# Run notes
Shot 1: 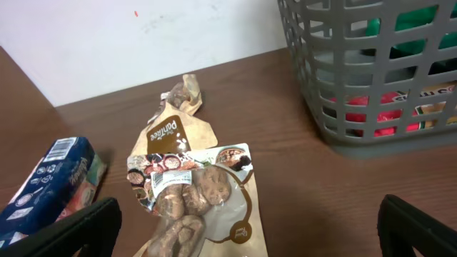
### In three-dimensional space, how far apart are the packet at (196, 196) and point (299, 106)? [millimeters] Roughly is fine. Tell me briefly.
I'd say 239 millimeters.

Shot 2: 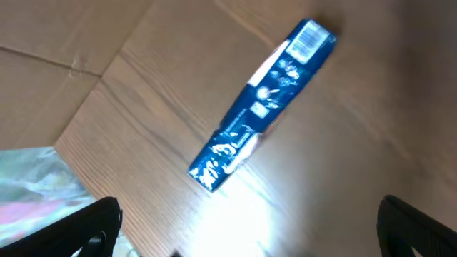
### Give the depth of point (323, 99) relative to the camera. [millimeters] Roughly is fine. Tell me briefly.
357 millimeters.

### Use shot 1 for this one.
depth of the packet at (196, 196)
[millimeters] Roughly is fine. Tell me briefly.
Around 255 millimeters.

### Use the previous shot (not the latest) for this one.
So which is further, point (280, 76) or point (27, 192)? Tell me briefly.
It would be point (280, 76).

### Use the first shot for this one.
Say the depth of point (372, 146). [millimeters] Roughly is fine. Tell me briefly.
Approximately 275 millimeters.

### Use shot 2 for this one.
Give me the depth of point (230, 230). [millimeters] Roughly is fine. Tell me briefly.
I'd say 400 millimeters.

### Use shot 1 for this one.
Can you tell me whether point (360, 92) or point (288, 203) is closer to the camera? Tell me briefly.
The nearer one is point (360, 92).

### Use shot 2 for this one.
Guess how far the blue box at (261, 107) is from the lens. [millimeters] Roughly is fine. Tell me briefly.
Its depth is about 313 millimeters.

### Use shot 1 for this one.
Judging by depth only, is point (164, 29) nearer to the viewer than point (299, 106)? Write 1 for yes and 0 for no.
0

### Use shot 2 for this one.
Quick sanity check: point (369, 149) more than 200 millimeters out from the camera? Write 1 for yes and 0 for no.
1

